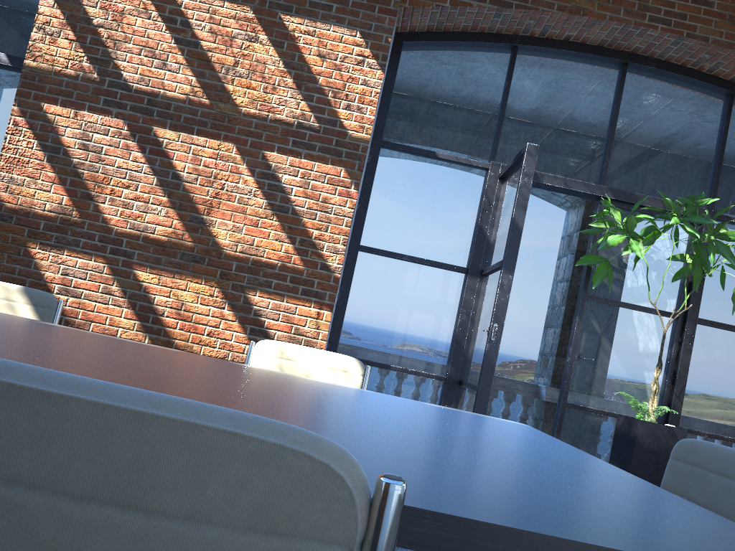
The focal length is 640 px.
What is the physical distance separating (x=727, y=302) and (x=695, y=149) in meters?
1.21

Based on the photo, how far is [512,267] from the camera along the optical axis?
399 cm

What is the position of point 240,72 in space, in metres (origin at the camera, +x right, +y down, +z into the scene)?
(-0.88, -1.57, 4.39)

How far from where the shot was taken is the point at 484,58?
16.2 ft

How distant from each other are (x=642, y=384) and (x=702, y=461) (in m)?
3.27

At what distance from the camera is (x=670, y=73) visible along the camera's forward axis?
4.91 metres

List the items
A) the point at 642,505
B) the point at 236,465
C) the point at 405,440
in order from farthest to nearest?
the point at 405,440
the point at 642,505
the point at 236,465

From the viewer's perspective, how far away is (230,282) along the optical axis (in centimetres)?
430

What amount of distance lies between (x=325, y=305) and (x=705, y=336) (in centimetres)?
293

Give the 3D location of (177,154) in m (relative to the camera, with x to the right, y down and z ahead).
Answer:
(-1.30, -1.00, 4.34)

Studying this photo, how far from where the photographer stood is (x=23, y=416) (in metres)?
0.44

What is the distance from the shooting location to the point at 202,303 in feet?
14.0

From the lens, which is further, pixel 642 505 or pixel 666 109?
pixel 666 109

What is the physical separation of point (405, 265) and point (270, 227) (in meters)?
1.09

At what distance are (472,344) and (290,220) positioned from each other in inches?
62.2

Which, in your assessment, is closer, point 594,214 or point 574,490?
point 574,490

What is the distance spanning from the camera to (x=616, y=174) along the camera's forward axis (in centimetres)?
491

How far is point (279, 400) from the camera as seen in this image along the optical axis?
61.7 inches

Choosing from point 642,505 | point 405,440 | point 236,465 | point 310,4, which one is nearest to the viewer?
point 236,465

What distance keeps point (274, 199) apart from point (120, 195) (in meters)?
1.04

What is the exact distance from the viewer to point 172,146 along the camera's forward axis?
4.34m

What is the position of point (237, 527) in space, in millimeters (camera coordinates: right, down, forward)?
(-91, 160, 449)

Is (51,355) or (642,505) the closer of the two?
(642,505)
